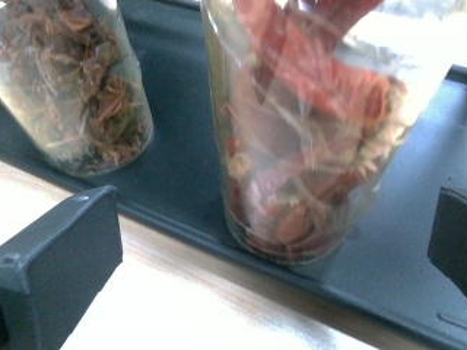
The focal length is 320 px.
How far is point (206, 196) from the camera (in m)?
0.169
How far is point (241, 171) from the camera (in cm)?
11.4
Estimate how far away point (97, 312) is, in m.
0.143
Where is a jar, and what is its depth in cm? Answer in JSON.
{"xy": [47, 47], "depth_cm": 12.9}
